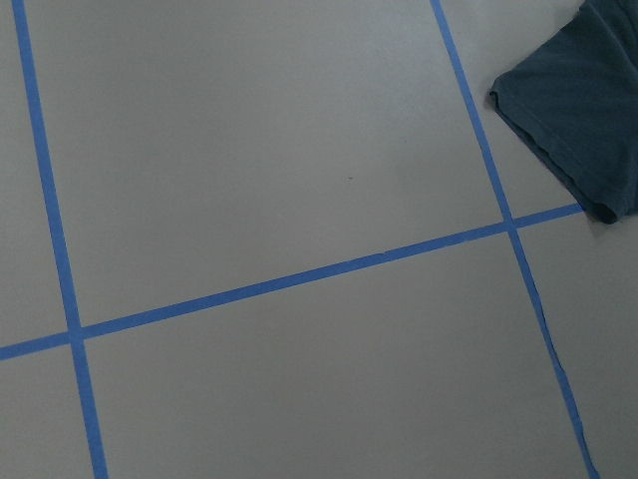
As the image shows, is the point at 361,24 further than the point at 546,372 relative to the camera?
Yes

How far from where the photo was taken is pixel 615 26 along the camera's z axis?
0.516 meters

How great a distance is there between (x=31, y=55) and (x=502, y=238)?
1.532ft

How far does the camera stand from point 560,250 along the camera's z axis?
457mm

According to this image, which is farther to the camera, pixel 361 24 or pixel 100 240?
pixel 361 24

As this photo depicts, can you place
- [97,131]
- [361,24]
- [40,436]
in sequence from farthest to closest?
[361,24] > [97,131] > [40,436]

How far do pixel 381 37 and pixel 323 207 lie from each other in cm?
19.1

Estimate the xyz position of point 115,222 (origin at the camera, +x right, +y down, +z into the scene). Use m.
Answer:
(-0.175, -0.017, 0.397)

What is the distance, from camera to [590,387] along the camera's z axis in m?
0.435

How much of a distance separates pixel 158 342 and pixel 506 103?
0.407 metres

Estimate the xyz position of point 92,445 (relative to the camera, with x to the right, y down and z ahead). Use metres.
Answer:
(-0.178, 0.159, 0.362)

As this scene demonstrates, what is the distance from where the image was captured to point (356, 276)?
1.379ft

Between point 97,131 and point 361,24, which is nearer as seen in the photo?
point 97,131

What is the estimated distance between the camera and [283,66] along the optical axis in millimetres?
449

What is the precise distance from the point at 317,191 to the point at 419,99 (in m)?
0.144

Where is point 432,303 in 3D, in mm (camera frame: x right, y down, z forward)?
(104, 57, 427)

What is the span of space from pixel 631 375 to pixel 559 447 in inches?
4.07

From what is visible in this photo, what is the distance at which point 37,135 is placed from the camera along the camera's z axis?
15.75 inches

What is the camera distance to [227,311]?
397 mm

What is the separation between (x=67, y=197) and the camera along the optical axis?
1.294 feet

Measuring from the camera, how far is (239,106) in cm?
43.4

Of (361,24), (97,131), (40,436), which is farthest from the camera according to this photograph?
(361,24)

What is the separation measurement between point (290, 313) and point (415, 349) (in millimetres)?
117
